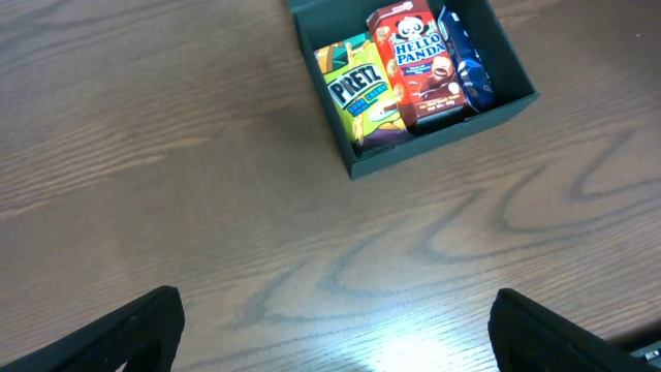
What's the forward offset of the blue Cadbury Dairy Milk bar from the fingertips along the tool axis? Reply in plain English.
32.6 centimeters ahead.

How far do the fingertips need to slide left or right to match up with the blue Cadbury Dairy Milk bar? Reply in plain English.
My estimate is 15.9 centimeters to the right.

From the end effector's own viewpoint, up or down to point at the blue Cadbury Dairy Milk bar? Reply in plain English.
Shift up, then it points at the blue Cadbury Dairy Milk bar.

